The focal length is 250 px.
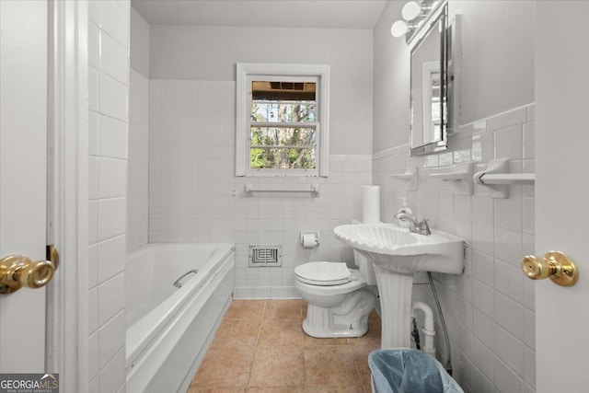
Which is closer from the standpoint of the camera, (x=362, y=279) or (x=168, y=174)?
(x=362, y=279)

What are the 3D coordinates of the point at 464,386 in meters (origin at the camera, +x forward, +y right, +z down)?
(1.07, 0.74, 0.83)

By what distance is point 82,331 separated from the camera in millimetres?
578

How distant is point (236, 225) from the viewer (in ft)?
7.58

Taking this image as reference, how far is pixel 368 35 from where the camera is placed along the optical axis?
230cm

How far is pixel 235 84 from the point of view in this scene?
2.29 meters

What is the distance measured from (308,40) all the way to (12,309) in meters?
2.56

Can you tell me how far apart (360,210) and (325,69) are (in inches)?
53.3

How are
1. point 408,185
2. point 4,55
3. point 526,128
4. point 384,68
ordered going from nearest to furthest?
1. point 4,55
2. point 526,128
3. point 408,185
4. point 384,68

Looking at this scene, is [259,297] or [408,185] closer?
[408,185]

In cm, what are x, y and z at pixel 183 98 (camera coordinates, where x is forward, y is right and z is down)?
(228, -103, -91)

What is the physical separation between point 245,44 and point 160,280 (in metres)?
2.24

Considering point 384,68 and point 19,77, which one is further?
point 384,68

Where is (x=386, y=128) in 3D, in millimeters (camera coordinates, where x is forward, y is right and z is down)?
(1982, 739, -550)

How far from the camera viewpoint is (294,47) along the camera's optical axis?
7.52 feet

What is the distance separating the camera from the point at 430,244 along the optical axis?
1.03 meters

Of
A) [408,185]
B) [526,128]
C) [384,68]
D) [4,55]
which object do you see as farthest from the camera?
[384,68]

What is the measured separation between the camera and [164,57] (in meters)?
2.27

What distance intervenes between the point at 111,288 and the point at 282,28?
2.44 metres

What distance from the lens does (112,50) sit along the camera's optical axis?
69cm

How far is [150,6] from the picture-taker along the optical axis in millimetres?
2053

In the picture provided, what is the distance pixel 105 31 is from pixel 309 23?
6.64ft

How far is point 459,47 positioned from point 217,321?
7.20 feet
